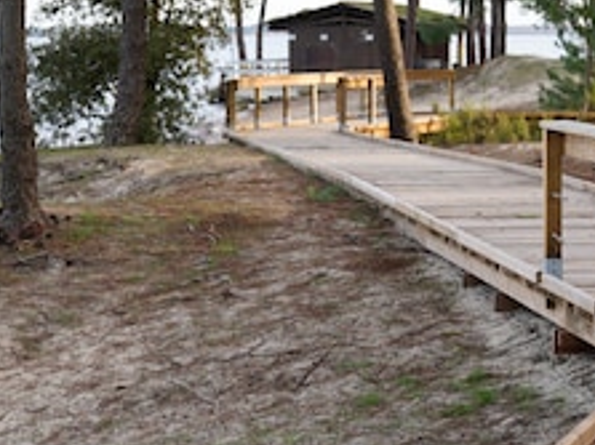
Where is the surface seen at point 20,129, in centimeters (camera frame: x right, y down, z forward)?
(-212, -71, 1361)

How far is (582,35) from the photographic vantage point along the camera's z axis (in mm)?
36232

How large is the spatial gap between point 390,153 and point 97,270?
7237 millimetres

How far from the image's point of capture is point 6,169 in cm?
1385

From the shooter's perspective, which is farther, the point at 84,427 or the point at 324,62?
the point at 324,62

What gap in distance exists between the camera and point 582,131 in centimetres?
803

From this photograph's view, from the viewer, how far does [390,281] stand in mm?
11989

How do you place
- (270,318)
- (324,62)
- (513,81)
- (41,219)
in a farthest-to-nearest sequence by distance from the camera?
1. (324,62)
2. (513,81)
3. (41,219)
4. (270,318)

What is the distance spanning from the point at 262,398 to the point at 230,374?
64 cm

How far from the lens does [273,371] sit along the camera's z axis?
412 inches

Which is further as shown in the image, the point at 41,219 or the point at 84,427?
the point at 41,219

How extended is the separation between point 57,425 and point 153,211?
5.51 metres

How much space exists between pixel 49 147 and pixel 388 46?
4.54 metres

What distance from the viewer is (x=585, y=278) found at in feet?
29.9

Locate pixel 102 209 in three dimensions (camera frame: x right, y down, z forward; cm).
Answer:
(-169, -12, 1542)

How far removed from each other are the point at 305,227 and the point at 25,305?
2.76 metres

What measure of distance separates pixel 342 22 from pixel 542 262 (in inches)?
1849

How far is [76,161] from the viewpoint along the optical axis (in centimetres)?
1981

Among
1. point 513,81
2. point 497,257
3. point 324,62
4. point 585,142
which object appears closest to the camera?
point 585,142

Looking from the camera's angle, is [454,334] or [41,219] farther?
[41,219]

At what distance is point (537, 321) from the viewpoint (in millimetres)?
10240

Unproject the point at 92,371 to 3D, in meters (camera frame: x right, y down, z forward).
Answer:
(-1.28, 0.93, 11.08)

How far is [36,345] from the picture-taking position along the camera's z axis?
38.6 feet
